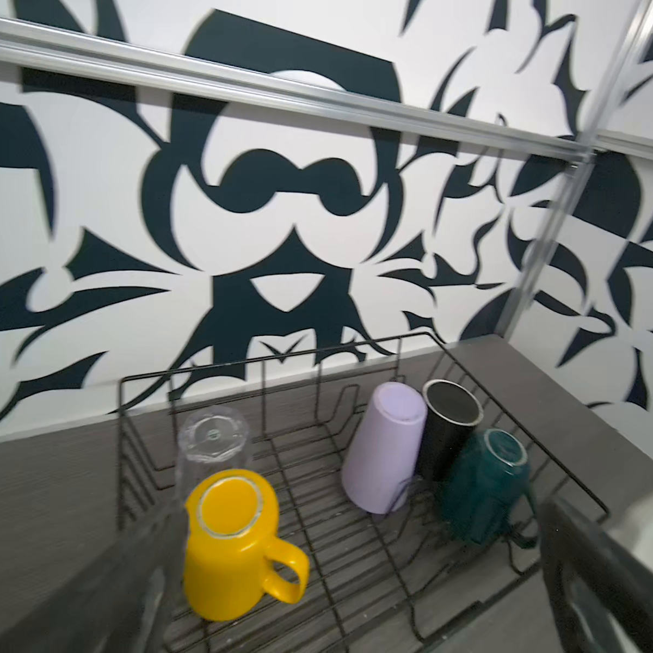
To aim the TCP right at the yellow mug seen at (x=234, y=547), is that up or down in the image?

Down.

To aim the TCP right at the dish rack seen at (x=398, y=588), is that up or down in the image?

Down.

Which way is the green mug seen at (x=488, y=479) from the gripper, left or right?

Right.

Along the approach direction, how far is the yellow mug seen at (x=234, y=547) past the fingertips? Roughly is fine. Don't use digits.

One hundred twelve millimetres.

